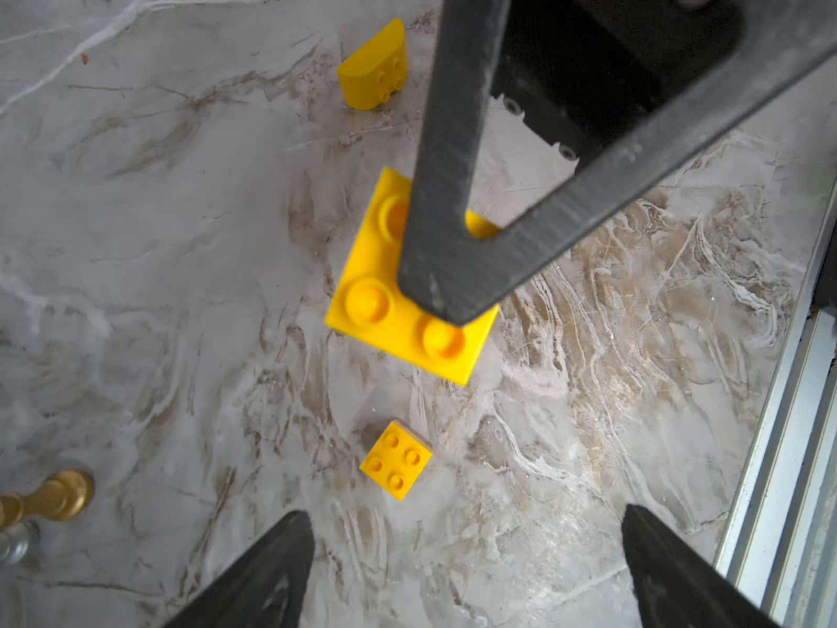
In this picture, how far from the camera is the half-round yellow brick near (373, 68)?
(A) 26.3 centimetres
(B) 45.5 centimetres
(A) 26.3 centimetres
